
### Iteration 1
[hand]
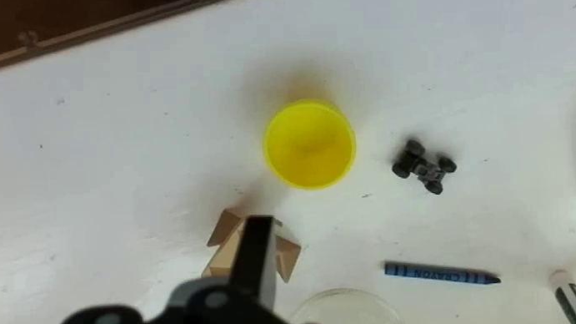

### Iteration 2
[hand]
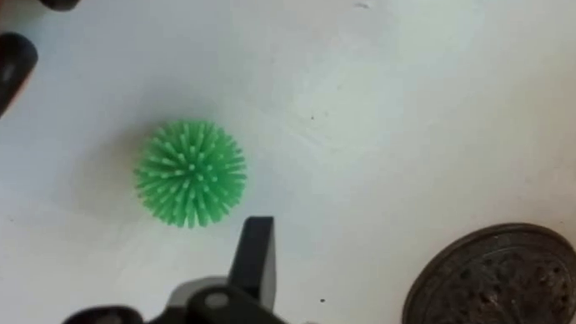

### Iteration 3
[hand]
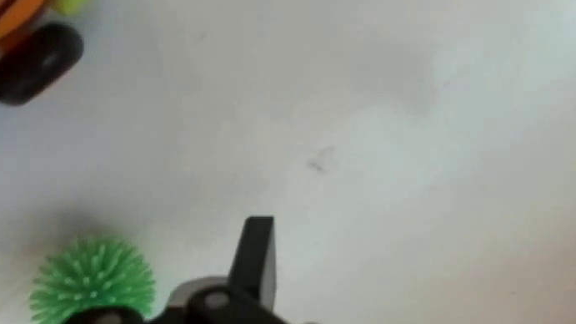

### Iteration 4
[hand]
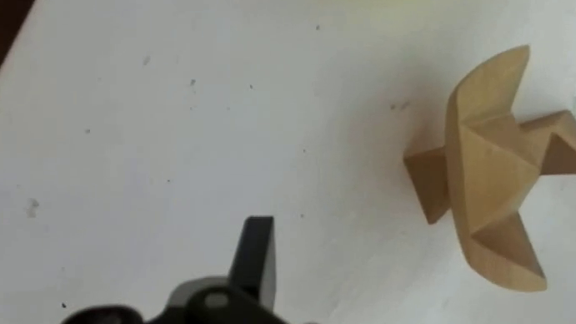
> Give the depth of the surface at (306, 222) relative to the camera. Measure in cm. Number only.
22.0
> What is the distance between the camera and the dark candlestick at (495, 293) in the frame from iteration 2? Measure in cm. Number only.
28.0
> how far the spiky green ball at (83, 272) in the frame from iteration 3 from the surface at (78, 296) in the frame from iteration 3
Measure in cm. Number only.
0.8
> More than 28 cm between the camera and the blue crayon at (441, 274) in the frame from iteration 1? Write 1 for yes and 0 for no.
1
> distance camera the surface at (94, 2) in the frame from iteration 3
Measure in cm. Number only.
18.9
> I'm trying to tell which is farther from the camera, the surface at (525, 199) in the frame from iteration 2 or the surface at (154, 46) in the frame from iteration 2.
surface at (525, 199) in the frame from iteration 2
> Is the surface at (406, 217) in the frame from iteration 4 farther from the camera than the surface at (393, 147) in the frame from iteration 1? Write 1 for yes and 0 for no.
0
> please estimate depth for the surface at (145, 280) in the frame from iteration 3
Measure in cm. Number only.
20.4
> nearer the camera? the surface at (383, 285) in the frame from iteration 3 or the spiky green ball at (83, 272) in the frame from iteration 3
spiky green ball at (83, 272) in the frame from iteration 3
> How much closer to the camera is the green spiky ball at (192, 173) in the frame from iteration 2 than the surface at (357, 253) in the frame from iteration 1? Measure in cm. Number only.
24.9
